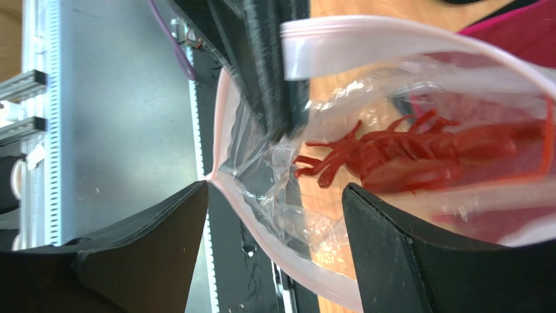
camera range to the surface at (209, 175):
17 in.
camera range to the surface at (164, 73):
21 in.
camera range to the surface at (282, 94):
3 in.
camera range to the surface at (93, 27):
24 in.
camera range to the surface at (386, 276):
4 in.
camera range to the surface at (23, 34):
27 in.
